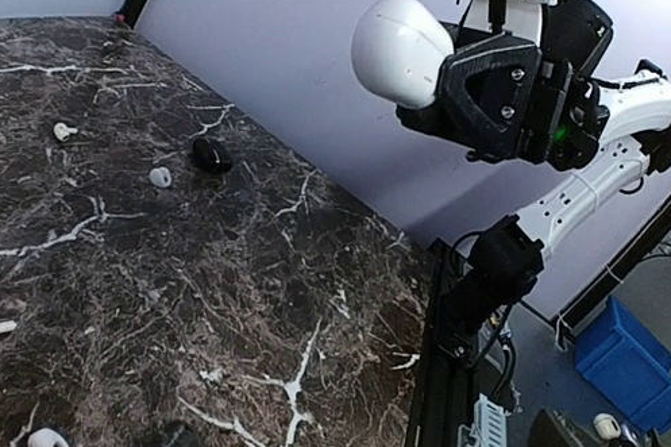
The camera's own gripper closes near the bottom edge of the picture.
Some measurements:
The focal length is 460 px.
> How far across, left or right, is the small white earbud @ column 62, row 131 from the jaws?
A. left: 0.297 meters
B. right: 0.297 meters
A. left: 0.297 meters
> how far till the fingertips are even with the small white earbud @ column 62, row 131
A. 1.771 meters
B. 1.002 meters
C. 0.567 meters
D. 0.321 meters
D. 0.321 meters
